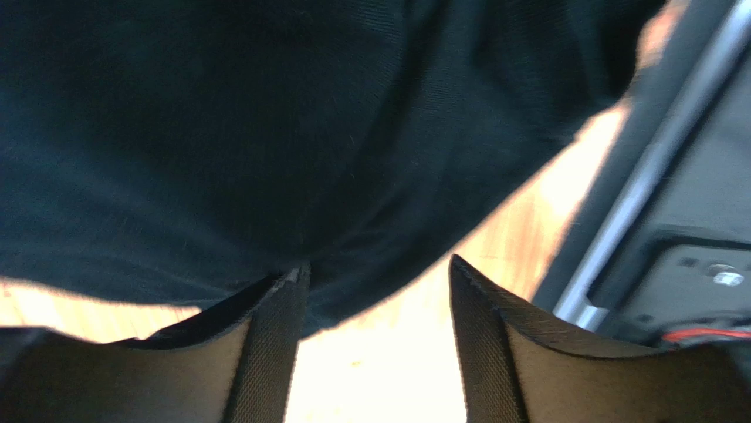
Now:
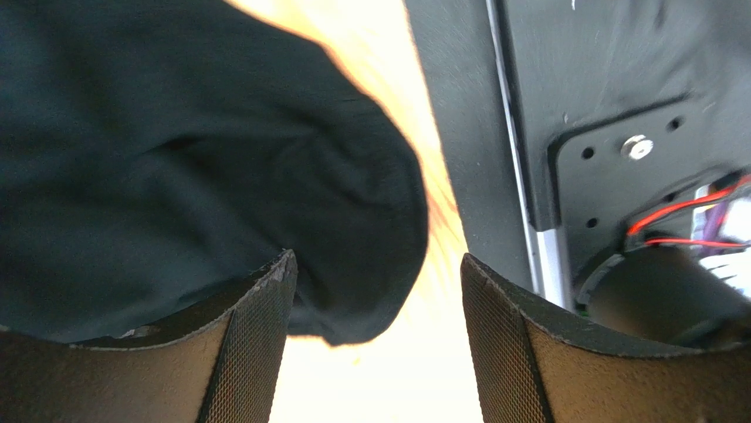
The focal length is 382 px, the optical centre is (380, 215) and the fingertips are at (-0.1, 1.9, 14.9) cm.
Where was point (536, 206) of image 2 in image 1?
[609, 285]
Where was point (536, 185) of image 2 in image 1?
[623, 268]
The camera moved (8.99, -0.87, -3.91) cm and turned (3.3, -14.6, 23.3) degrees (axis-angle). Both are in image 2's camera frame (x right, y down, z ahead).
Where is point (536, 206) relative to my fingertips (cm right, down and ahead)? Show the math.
In image 1: (609, 285)
Lens distortion: small
Without the rotation = (609, 285) rotated by (-3.3, 14.6, -23.3) degrees = (786, 184)
Shift in x = 786 - 536 = 250 px
Pixels from centre = 786 - 380 = 406 px
Depth = (focal length · move right - pixels from centre · move ahead) / shift = (382 · 8.99 - 406 · (-3.91)) / 250 = (3434.18 - (-1587.46)) / 250 = 5021.64 / 250 = 20.1 cm
Right of the camera = (x - centre x) · depth / focal length = (536 - 380) · 20.1 / 382 = 8.2 cm
Down from the camera = (y - centre y) · depth / focal length = (206 - 215) · 20.1 / 382 = -0.5 cm
From the fingertips = (right, down, depth) - fingertips = (8.2, -0.5, 20.1) - (-0.1, 1.9, 14.9) = (8.3, -2.4, 5.2) cm
If I closed now, would that point be between the fingertips? no
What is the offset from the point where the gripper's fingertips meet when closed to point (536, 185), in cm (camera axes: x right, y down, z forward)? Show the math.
In image 1: (623, 268)
Lens distortion: small
Without the rotation = (623, 268) rotated by (-3.3, 14.6, -23.3) degrees = (796, 157)
Shift in x = 796 - 536 = 260 px
Pixels from centre = 796 - 380 = 416 px
Depth = (focal length · move right - pixels from centre · move ahead) / shift = (382 · 8.99 - 416 · (-3.91)) / 260 = (3434.18 - (-1626.56)) / 260 = 5060.74 / 260 = 19.5 cm
Right of the camera = (x - centre x) · depth / focal length = (536 - 380) · 19.5 / 382 = 8.0 cm
Down from the camera = (y - centre y) · depth / focal length = (185 - 215) · 19.5 / 382 = -1.5 cm
From the fingertips = (right, down, depth) - fingertips = (8.0, -1.5, 19.5) - (-0.1, 1.9, 14.9) = (8.1, -3.4, 4.6) cm
If I closed now, would that point be between the fingertips? no
